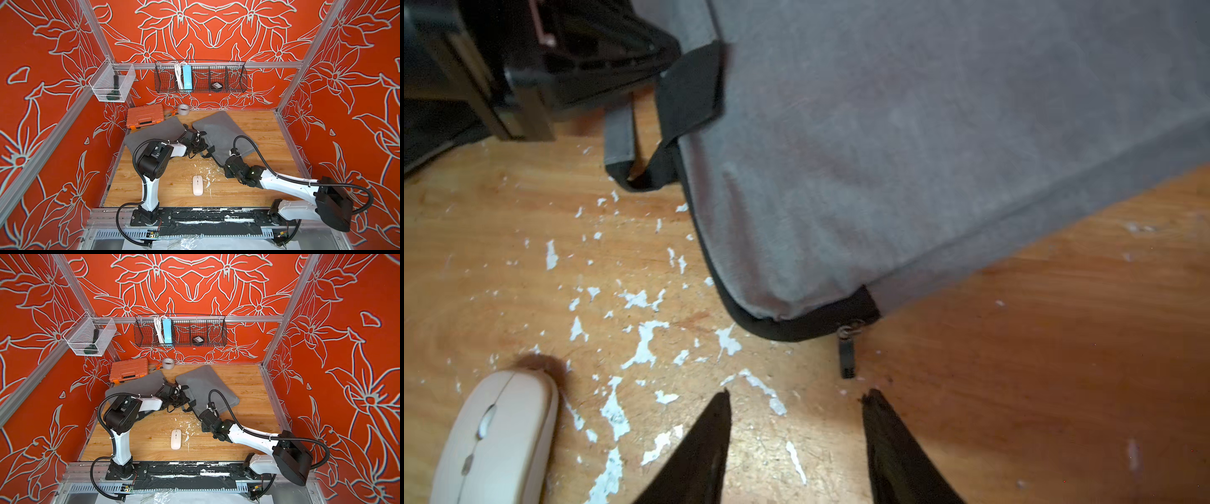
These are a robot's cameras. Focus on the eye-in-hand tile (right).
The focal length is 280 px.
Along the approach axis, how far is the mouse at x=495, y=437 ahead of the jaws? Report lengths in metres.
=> The fingertips would come level with the mouse at x=495, y=437 after a forward move of 0.031 metres.
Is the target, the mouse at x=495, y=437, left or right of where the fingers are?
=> To center on the mouse at x=495, y=437, the arm must translate left.
